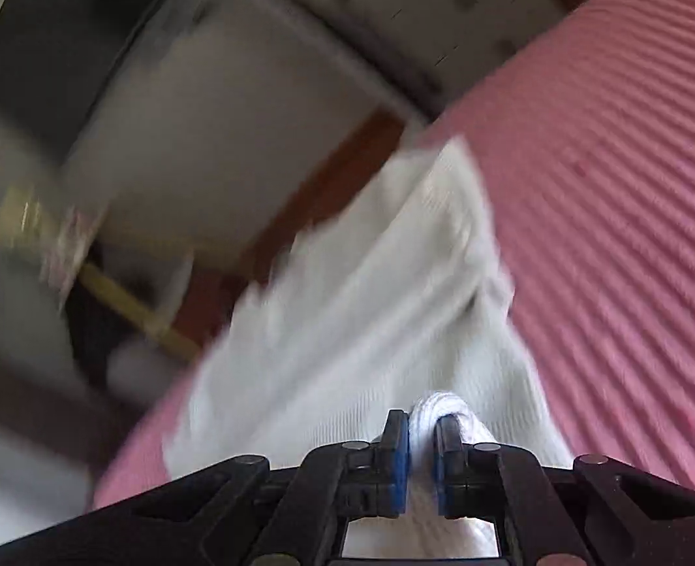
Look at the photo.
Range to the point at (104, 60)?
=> 135 cm
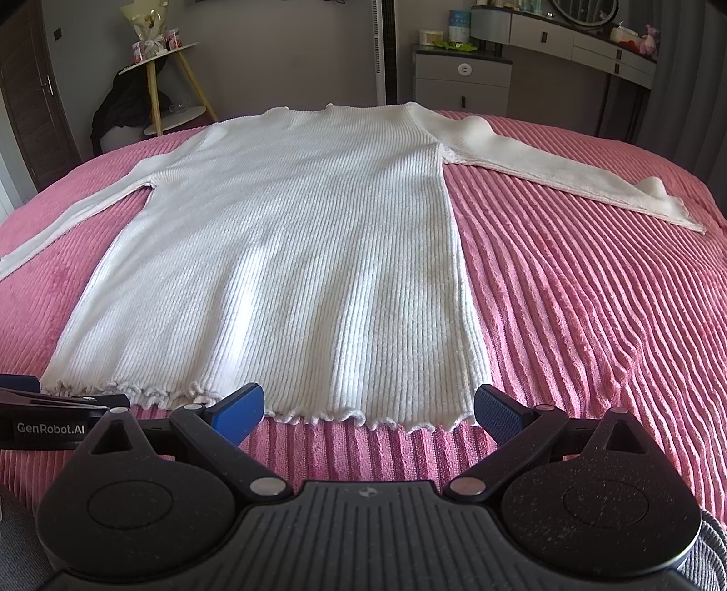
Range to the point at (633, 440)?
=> 6 cm
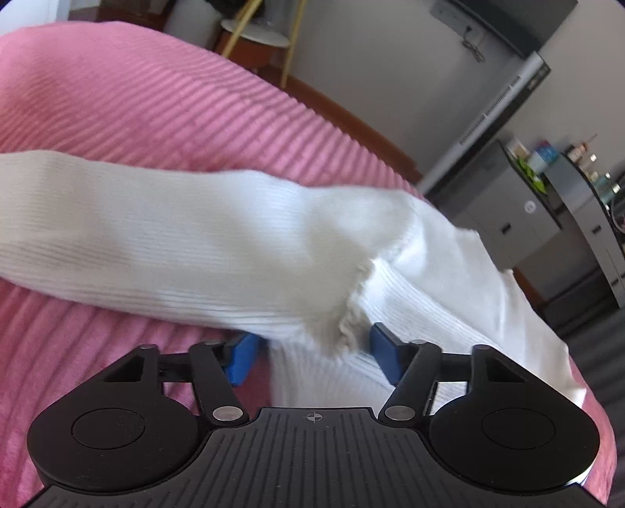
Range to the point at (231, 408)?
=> 6 cm
